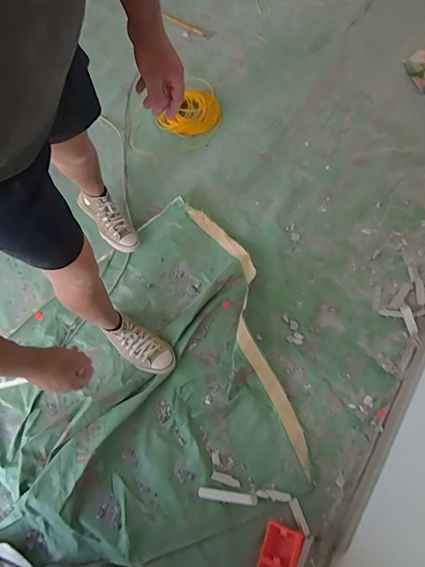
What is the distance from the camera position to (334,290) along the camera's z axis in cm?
127.3

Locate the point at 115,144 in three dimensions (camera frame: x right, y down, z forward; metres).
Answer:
(-0.378, -0.543, 1.460)

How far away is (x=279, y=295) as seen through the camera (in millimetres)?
1247

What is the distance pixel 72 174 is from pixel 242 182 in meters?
0.672

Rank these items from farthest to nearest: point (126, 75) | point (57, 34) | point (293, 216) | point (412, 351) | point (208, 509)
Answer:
point (126, 75)
point (293, 216)
point (412, 351)
point (208, 509)
point (57, 34)

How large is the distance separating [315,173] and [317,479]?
41.69 inches

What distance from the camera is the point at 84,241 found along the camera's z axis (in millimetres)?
722

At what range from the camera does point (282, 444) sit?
1.072 m

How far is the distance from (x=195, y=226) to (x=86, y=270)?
646 mm

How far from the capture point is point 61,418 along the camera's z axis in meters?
1.069

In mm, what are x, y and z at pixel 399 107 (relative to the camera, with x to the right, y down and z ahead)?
(833, -785, 1671)

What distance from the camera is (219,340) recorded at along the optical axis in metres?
1.193

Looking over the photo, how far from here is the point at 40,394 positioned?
1.116m

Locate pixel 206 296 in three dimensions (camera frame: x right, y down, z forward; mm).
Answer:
(-19, 42, 1243)

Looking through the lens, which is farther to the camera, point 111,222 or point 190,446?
point 111,222

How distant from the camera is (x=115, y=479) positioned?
3.371 ft

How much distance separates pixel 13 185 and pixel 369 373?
1066 millimetres

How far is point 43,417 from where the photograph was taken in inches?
42.21

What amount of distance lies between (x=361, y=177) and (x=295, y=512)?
1.171 meters

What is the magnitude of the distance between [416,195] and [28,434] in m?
1.520

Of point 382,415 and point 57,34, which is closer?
point 57,34

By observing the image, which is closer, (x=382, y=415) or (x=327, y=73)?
(x=382, y=415)

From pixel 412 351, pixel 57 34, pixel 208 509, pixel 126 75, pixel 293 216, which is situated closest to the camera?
pixel 57 34
